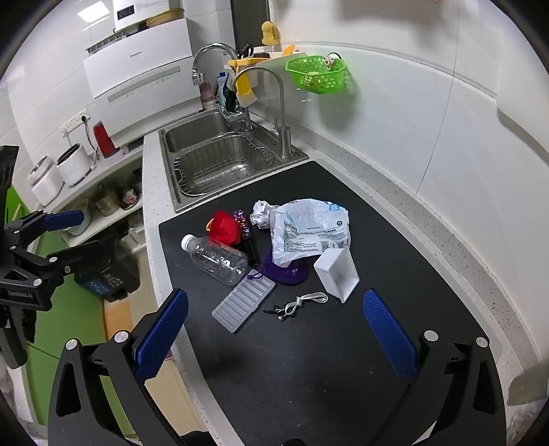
which one closer to camera, point (129, 250) or point (290, 305)? Tell me briefly. Answer: For point (129, 250) versus point (290, 305), closer to the camera is point (290, 305).
which one closer to camera, point (166, 143) or point (257, 255)? Tell me briefly. Answer: For point (166, 143) versus point (257, 255), closer to the camera is point (257, 255).
which one closer to camera, point (128, 296) or point (401, 222)? Tell me briefly. Answer: For point (128, 296) versus point (401, 222), closer to the camera is point (401, 222).
How far from the camera would you say point (414, 165) is (centimetres)? Tell me briefly. Answer: The camera is separated from point (414, 165) by 34.7 centimeters.
What's the length of the vector from point (257, 255) to point (290, 305) (centimetres)? Tell me briefly. Answer: Going straight from point (257, 255) to point (290, 305) covers 11.8 centimeters.
Estimate the true distance between point (166, 143) and point (129, 250). [centimetres] Tell me briefly. Answer: The vector from point (166, 143) to point (129, 250) has a length of 97.8 centimeters.
